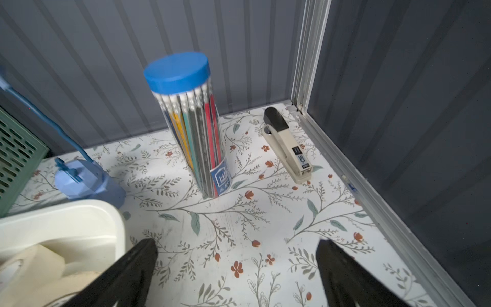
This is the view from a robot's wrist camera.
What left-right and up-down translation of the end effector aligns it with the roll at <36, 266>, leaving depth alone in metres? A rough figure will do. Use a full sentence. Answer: Aligning the claw with the roll at <36, 266> in the tool frame takes 0.24 metres left and 0.11 metres down.
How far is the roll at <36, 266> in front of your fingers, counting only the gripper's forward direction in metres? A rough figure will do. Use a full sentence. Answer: The roll at <36, 266> lies ahead of the gripper tips, along the gripper axis, by 0.06 metres.
